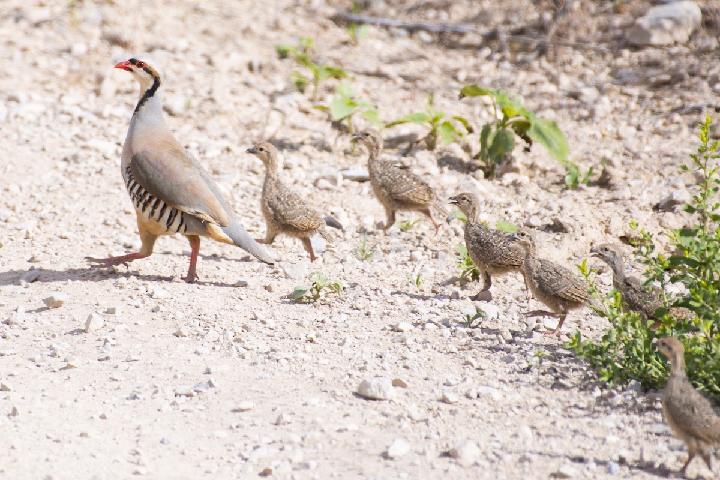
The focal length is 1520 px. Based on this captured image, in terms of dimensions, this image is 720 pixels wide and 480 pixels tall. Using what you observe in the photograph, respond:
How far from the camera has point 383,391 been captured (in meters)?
9.14

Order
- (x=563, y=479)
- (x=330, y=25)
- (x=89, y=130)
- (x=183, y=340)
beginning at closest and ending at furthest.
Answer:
(x=563, y=479) < (x=183, y=340) < (x=89, y=130) < (x=330, y=25)

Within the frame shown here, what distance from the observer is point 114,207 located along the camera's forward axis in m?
15.9

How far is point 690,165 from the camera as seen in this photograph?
59.3 ft

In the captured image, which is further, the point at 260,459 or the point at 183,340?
the point at 183,340

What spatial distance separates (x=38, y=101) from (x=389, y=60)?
6.47 m

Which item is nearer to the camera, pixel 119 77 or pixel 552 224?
pixel 552 224

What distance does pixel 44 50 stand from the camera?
75.9 feet

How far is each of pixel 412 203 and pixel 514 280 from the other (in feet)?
5.89

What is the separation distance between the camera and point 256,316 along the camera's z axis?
11484 mm

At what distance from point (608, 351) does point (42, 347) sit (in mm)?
3936

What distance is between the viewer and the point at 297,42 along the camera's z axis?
2489 cm

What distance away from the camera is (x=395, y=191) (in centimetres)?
1564

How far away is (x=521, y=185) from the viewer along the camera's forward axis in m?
17.6

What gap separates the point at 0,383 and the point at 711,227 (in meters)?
8.61

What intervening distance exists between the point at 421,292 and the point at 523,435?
479 cm

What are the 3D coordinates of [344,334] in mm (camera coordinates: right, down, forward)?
(-115, 686, 11008)

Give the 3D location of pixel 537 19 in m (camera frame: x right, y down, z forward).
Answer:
(2.98, -3.70, 25.45)

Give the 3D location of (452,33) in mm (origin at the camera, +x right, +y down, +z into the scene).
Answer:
(1571, -3516, 25875)

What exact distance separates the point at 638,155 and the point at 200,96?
6139mm

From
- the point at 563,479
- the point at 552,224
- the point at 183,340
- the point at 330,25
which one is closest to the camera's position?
the point at 563,479

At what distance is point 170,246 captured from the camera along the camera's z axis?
50.2ft

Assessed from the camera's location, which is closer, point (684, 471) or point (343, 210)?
point (684, 471)
